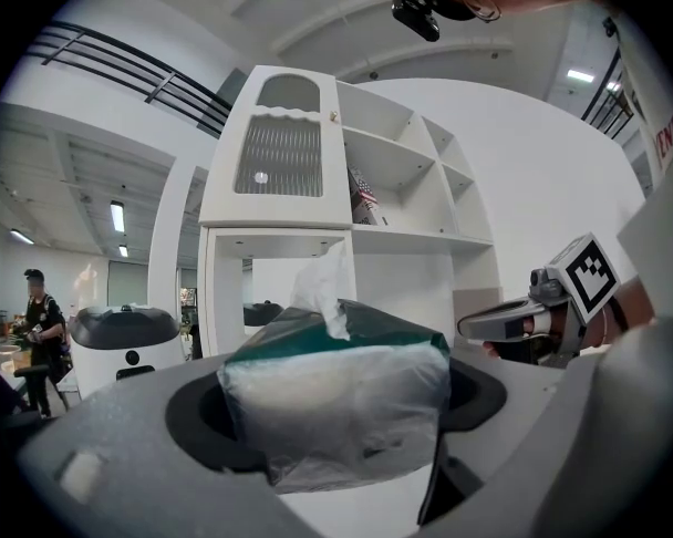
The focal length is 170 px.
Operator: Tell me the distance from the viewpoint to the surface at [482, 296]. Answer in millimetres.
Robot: Close to 581 mm.
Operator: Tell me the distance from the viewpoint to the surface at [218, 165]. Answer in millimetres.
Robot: Close to 267 mm.
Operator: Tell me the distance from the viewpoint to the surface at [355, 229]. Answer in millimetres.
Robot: Close to 356 mm.
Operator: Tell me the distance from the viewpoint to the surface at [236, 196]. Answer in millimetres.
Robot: Close to 272 mm.
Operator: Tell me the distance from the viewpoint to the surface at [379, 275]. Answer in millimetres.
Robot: Close to 909 mm.
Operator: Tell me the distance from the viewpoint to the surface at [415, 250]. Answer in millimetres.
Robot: Close to 609 mm.
